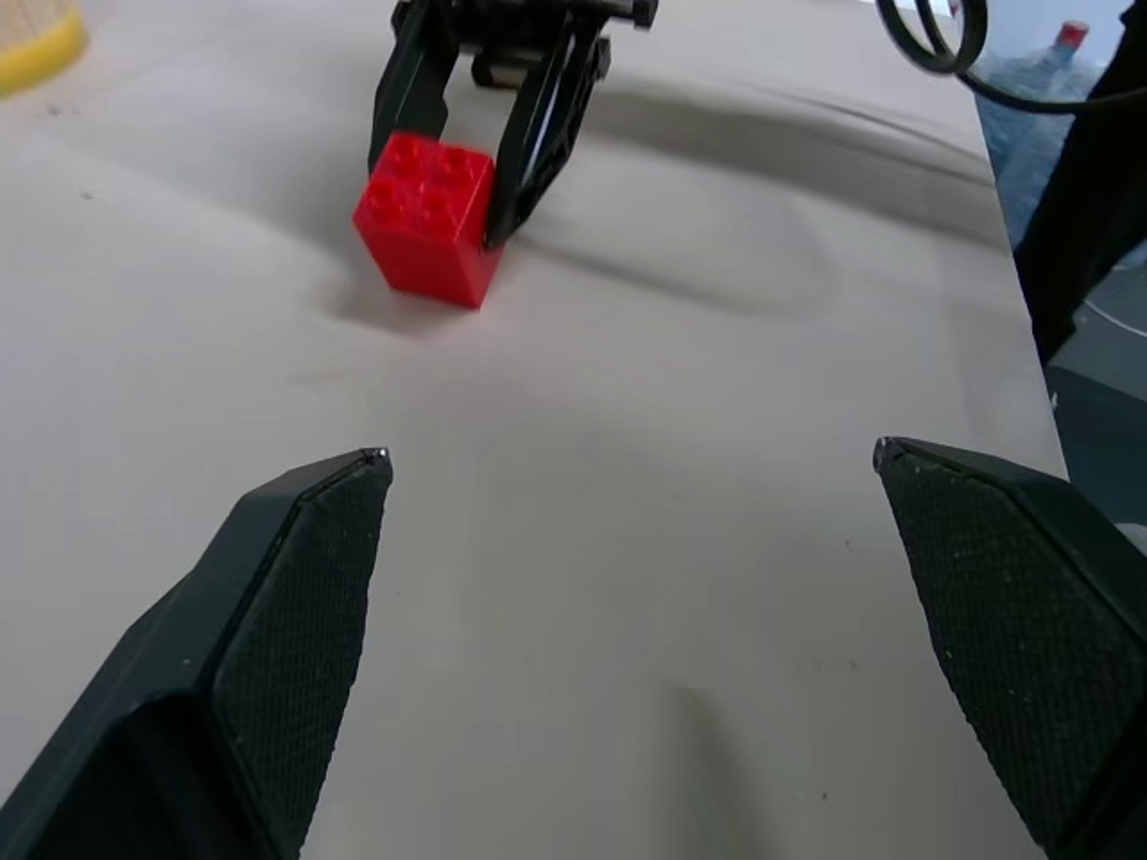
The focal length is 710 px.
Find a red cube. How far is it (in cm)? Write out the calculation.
Pixel: (425, 215)
Edges: (361, 199), (484, 234)
Span in pixels = √((484 − 361)² + (234 − 199)²) = 128 px
Physical span ≈ 3.6 cm
Depth = focal length × physical span / span in pixels = 710 × 3.6 / 128 = 20.0 cm
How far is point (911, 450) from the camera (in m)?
0.10
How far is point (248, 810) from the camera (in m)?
0.06
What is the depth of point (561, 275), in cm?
24.9
